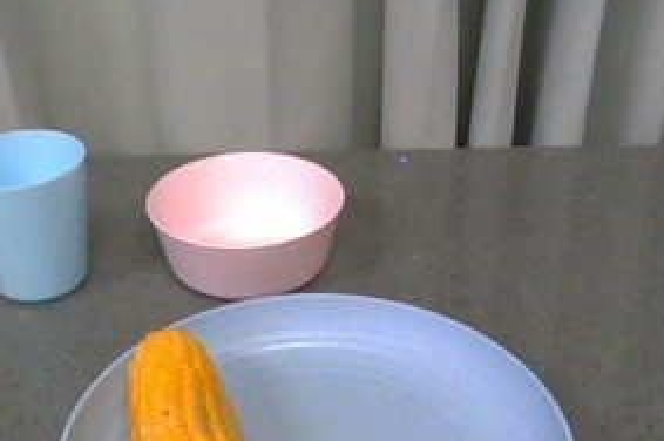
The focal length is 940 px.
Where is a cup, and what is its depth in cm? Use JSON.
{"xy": [1, 198], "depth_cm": 49.4}
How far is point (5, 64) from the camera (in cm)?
66.2
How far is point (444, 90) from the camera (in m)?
0.685
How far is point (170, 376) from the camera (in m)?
0.411
